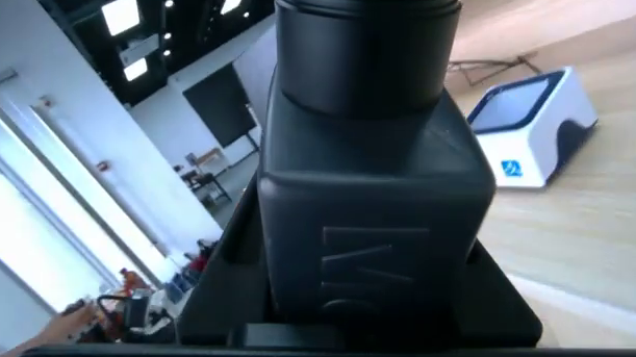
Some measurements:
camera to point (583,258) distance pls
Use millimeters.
It's roughly 229 millimeters from the lens.
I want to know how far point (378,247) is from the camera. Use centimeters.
About 6.0 centimeters.
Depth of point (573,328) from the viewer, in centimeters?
Somewhere near 22.7 centimeters.
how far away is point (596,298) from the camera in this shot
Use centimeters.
20.4 centimeters from the camera.
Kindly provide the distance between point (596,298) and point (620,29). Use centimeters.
Straight line: 47.8 centimeters.
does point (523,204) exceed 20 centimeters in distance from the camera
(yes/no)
yes
